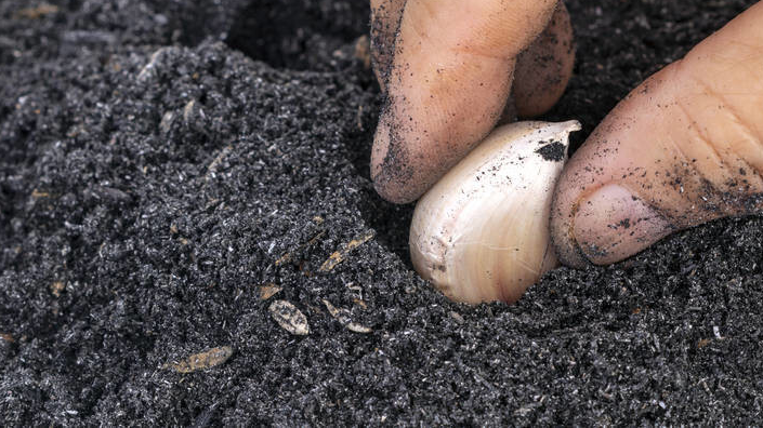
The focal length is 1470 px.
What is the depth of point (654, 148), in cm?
20.5
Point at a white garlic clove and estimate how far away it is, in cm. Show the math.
Pixel: (492, 216)
Edge pixels: (444, 293), (549, 123)
Span in the image = sqrt((549 - 444)^2 + (293 - 123)^2) = 200 px
Actual span: about 2.9 cm
Distance from the camera = focal length * actual span / span in the image = 1470 * 2.9 / 200 = 21.3 cm
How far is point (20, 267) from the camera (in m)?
0.228
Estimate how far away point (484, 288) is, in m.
0.215
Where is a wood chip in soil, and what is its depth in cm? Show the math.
Pixel: (201, 361)
Edge pixels: (161, 368), (234, 350)
Span in the image = sqrt((234 - 161)^2 + (368 - 350)^2) = 75 px
Actual span: about 1.1 cm
Distance from the camera = focal length * actual span / span in the image = 1470 * 1.1 / 75 = 21.6 cm
